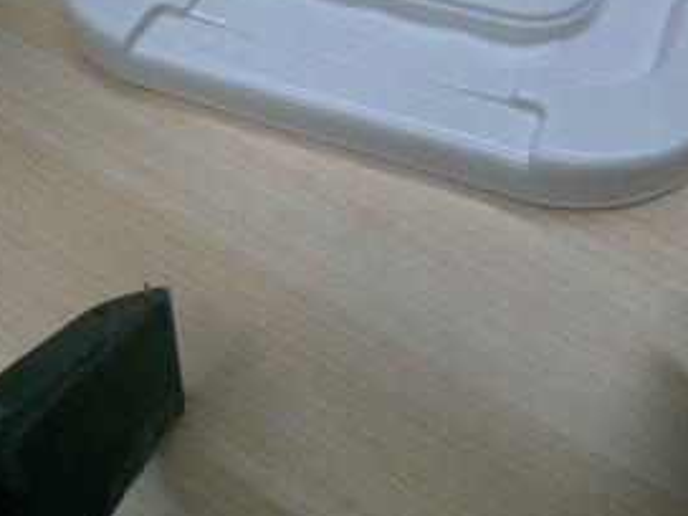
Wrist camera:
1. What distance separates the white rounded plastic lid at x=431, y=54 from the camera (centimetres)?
approximately 12.6 centimetres
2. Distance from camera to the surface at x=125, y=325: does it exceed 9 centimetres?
no
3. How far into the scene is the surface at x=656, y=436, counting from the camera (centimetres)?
approximately 8.8 centimetres
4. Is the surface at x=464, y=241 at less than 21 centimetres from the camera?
yes
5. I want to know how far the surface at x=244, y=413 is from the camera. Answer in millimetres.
approximately 97 millimetres
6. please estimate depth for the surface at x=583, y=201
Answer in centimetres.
approximately 10.8 centimetres
